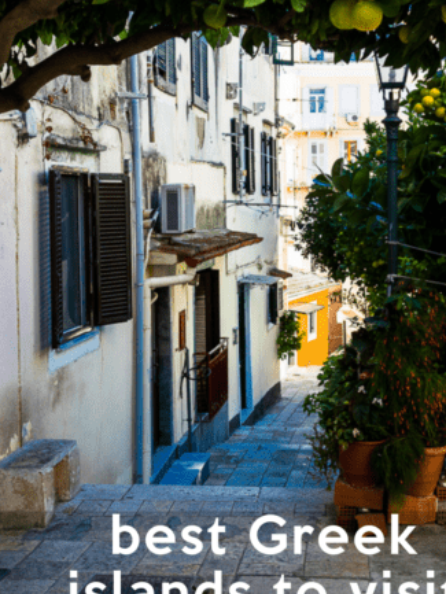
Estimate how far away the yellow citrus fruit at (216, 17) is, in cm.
293.2
